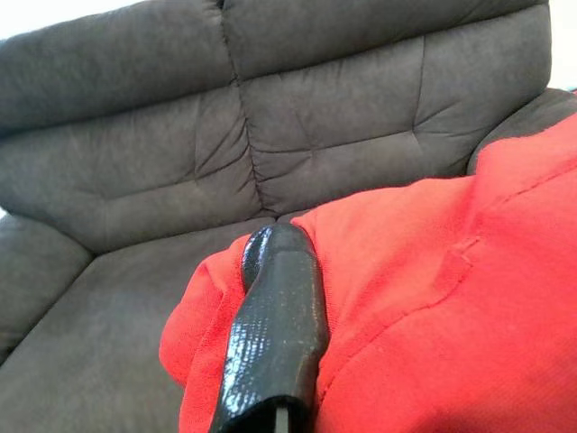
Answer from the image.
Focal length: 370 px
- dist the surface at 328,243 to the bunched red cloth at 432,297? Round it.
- about 3 cm
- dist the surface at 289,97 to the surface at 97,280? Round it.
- about 59 cm
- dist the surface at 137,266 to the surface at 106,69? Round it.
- about 44 cm
